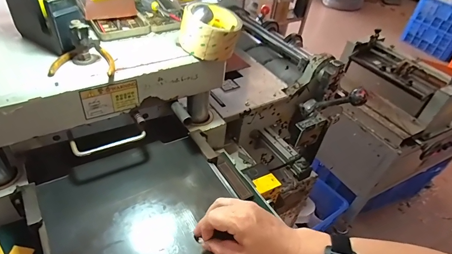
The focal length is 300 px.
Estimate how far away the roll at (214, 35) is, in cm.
48.6
